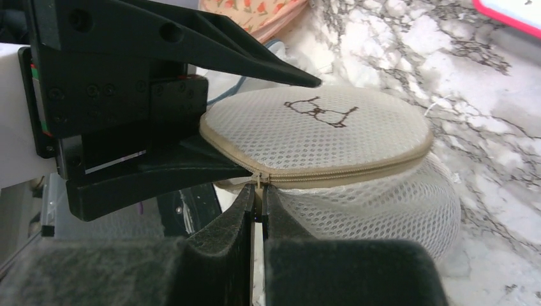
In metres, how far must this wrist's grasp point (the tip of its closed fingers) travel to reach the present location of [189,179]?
0.040

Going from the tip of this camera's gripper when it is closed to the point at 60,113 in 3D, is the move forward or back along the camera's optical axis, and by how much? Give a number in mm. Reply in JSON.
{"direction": "back", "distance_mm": 35}

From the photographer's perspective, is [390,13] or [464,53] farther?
[390,13]

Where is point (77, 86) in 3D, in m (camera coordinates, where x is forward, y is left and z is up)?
(0.116, 0.083, 0.029)

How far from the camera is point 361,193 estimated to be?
14.9 centimetres

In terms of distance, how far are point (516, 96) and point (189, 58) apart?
306mm

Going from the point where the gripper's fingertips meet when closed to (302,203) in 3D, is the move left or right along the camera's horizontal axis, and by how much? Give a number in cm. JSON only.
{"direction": "right", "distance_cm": 2.3}

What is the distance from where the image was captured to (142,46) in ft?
0.374

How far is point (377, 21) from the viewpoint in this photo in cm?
37.4

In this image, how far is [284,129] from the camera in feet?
0.565

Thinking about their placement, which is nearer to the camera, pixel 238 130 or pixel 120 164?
pixel 120 164

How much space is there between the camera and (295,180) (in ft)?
0.461

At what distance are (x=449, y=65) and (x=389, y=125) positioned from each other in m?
0.194

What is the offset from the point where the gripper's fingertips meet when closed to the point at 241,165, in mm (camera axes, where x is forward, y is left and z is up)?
(1, 10, 13)

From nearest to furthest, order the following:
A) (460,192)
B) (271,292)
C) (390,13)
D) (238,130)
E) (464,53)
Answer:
(271,292) < (238,130) < (460,192) < (464,53) < (390,13)

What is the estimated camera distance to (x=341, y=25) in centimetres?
40.5

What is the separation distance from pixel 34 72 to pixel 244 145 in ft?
0.317

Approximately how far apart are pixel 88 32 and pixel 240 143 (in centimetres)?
8.7

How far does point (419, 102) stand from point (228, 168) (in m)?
0.257

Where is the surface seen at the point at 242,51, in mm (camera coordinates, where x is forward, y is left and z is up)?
(142, 16, 54)

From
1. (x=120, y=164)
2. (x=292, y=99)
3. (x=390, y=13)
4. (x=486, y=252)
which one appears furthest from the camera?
(x=390, y=13)

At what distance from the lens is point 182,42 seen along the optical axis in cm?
12.1

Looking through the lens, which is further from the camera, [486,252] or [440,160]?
[440,160]

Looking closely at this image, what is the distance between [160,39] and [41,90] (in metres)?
0.049

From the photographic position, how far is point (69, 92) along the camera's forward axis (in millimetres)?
115

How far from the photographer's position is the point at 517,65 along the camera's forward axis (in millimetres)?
271

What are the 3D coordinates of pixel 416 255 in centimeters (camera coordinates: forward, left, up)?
(3.3, -1.7, -1.2)
